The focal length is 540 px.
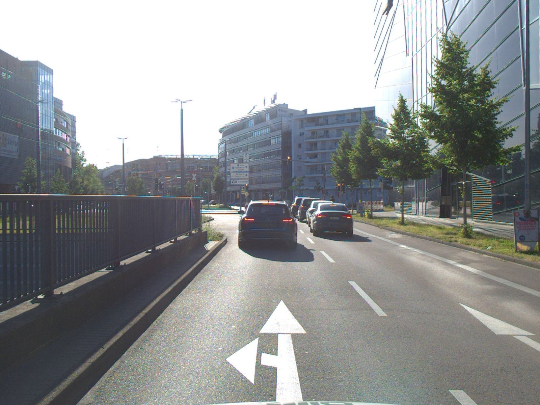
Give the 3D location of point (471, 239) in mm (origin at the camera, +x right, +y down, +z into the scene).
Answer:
(7218, 1264, 19380)

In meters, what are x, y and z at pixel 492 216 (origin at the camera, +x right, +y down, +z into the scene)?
(11.99, 0.70, 29.17)

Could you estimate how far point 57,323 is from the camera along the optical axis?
520 cm

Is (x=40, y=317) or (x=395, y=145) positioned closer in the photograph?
(x=40, y=317)

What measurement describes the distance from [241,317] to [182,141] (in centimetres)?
5737

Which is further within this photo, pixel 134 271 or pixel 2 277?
pixel 134 271

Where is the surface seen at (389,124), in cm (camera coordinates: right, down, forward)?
(675, -421, 3048)

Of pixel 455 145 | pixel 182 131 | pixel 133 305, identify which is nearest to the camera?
pixel 133 305

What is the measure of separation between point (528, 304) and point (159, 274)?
20.3ft

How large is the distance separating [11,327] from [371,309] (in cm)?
496

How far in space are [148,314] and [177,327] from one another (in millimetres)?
387

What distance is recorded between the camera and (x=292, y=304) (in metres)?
8.04

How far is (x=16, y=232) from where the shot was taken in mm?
4812

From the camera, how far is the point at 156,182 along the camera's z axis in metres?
52.3

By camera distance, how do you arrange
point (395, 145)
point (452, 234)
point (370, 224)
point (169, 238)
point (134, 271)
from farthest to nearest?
point (370, 224)
point (395, 145)
point (452, 234)
point (169, 238)
point (134, 271)

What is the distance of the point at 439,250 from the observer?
17245 millimetres

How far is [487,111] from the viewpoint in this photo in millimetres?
18938

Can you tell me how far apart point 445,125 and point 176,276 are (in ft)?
47.4

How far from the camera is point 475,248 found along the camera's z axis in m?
17.0

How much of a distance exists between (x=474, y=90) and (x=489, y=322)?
14902 millimetres

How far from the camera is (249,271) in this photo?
38.5ft

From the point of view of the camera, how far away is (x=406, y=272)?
38.6 ft
